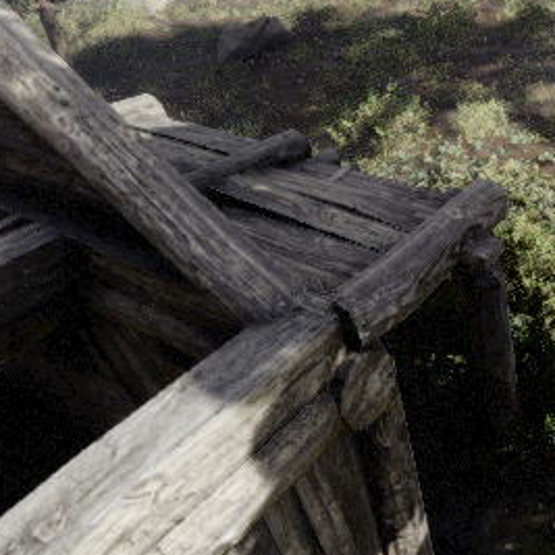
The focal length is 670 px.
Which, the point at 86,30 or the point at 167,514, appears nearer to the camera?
the point at 167,514

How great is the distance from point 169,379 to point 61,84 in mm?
2680

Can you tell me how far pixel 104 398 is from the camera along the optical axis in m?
7.74

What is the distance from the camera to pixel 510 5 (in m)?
16.2

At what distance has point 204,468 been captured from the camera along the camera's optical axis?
3.61 metres

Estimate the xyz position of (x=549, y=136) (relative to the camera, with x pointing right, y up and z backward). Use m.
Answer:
(5.18, 2.70, -11.74)

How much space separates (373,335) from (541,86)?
11055 mm

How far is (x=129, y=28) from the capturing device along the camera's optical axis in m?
16.9

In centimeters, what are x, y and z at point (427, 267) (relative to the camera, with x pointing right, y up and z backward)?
(109, 8, -470)

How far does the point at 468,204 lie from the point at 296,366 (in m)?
2.29

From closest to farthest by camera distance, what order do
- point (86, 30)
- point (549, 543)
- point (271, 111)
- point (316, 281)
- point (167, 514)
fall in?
point (167, 514) → point (316, 281) → point (549, 543) → point (271, 111) → point (86, 30)

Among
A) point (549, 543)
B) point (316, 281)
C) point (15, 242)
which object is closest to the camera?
point (316, 281)

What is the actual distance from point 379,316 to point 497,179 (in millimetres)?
7505

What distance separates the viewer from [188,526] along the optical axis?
3602 millimetres

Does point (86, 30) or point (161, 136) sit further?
point (86, 30)

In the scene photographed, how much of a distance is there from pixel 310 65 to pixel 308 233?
35.4 feet

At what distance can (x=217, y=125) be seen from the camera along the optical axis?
1388 centimetres

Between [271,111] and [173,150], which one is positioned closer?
[173,150]

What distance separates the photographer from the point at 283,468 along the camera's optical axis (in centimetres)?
396

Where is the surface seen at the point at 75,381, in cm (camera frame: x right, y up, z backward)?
(-205, -105, -797)

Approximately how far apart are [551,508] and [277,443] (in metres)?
4.42

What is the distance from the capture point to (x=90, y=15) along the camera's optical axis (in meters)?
17.4

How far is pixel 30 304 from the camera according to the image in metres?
5.25
